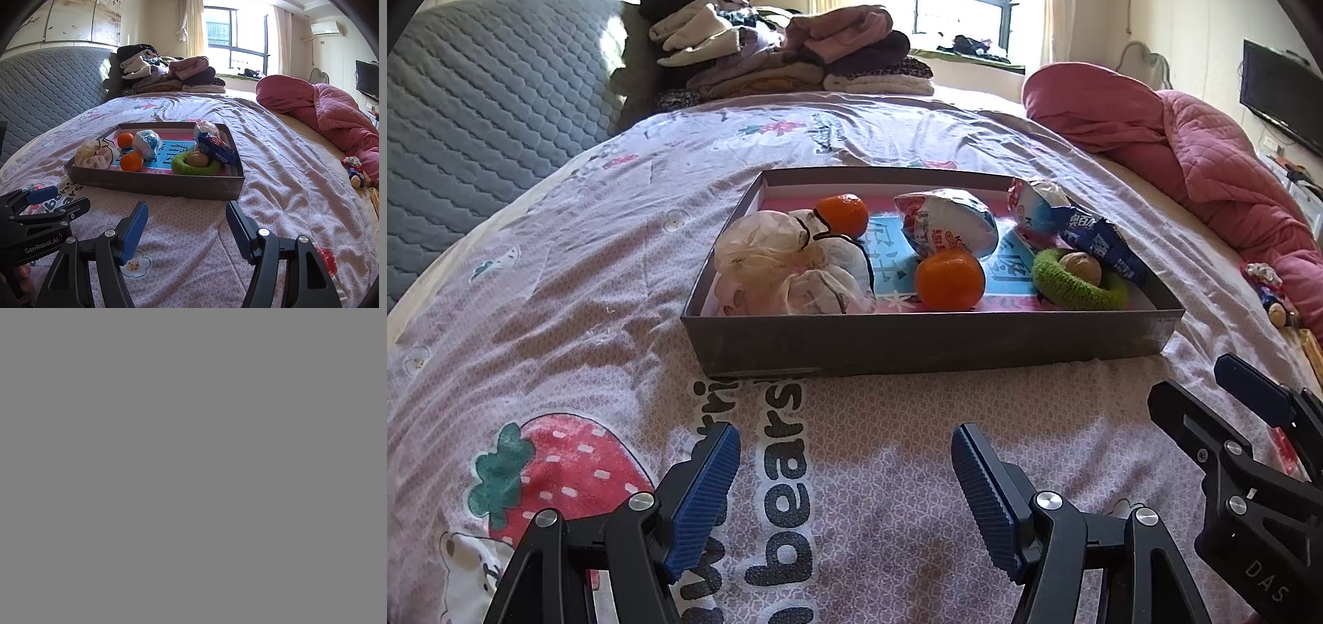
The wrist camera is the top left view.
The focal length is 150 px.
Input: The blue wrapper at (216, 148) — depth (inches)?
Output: 8.2 in.
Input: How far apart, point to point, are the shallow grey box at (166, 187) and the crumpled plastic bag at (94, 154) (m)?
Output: 0.157 m.
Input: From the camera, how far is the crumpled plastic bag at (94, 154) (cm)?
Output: 22.6 cm.
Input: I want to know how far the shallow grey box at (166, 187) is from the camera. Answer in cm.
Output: 18.2 cm.
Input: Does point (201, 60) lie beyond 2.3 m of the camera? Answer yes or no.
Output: No.
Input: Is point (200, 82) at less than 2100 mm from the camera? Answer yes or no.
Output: Yes.
